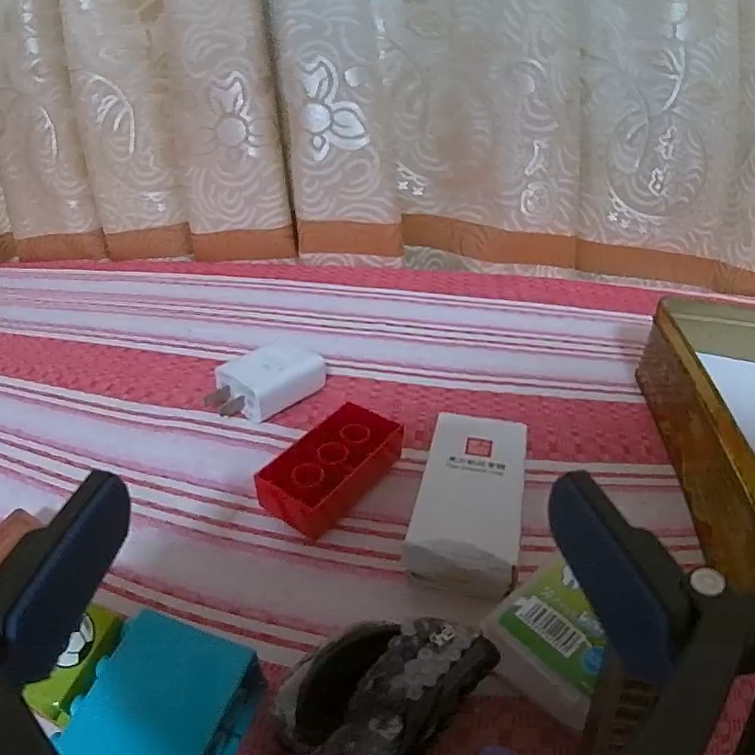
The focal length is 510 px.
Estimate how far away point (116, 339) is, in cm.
32.6
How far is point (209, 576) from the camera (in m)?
0.172
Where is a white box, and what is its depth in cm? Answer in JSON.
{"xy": [468, 502], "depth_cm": 17.3}
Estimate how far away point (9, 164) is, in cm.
40.6
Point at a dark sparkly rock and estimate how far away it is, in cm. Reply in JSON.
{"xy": [382, 700], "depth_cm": 10.6}
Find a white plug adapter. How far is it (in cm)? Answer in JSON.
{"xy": [270, 382], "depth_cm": 24.7}
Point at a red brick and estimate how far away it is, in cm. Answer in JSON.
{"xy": [330, 479], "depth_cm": 19.7}
